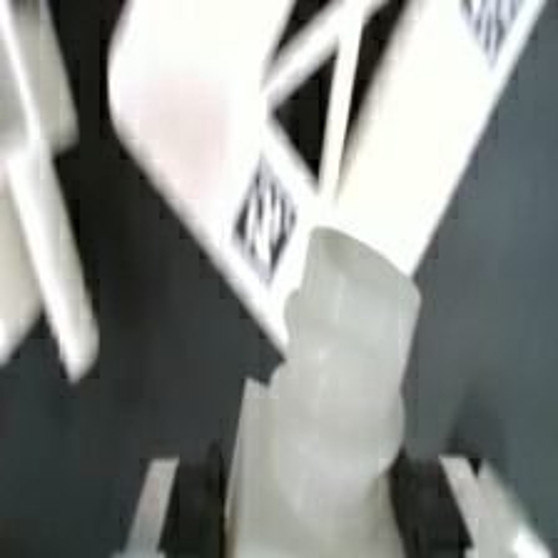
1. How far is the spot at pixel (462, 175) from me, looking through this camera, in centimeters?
That's 18 centimeters.
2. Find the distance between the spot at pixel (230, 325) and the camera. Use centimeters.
Estimated at 18 centimeters.
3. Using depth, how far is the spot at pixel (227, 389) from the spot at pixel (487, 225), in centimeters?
approx 13 centimeters
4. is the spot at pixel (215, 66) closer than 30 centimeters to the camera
yes
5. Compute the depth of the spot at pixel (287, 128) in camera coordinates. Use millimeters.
It's roughly 167 millimeters from the lens.
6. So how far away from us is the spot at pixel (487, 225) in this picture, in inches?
7 inches or so.
